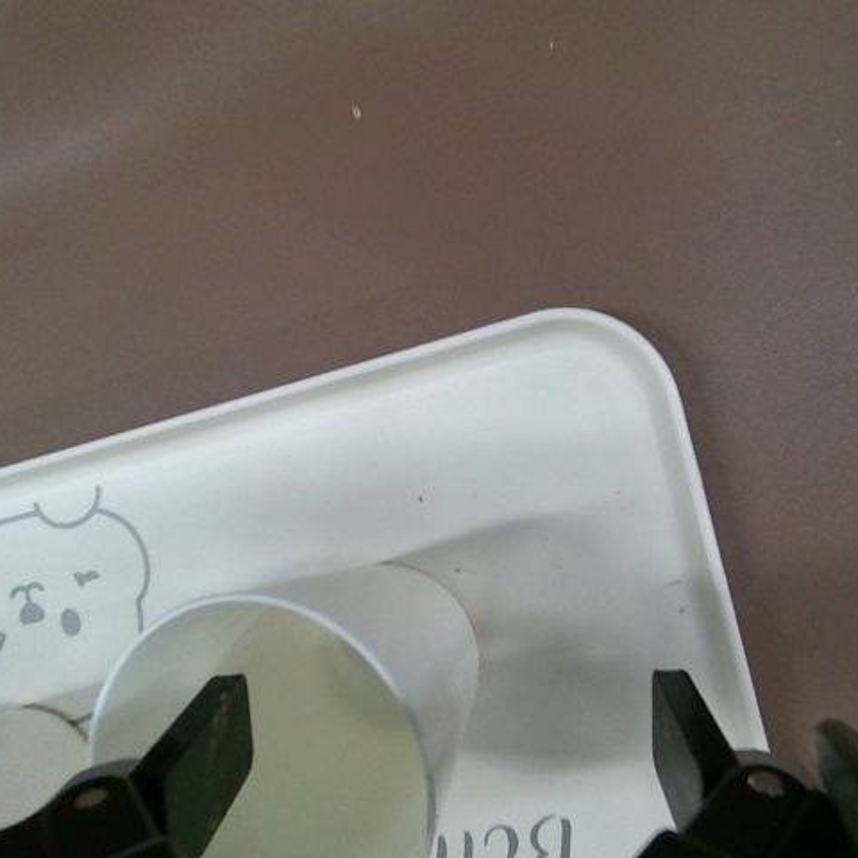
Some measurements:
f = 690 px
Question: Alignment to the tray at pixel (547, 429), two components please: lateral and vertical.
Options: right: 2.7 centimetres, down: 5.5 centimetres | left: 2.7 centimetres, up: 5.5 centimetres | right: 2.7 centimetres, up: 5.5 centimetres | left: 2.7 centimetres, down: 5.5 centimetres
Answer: right: 2.7 centimetres, up: 5.5 centimetres

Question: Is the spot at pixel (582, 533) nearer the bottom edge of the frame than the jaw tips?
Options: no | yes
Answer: no

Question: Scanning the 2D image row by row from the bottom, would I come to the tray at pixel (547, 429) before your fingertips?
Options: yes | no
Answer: no

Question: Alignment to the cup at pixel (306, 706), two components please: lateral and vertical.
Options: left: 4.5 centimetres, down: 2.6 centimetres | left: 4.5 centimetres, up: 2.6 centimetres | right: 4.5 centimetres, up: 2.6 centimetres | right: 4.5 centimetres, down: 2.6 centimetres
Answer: left: 4.5 centimetres, down: 2.6 centimetres

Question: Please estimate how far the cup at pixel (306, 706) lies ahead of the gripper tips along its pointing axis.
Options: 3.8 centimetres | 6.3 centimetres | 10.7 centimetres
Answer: 3.8 centimetres

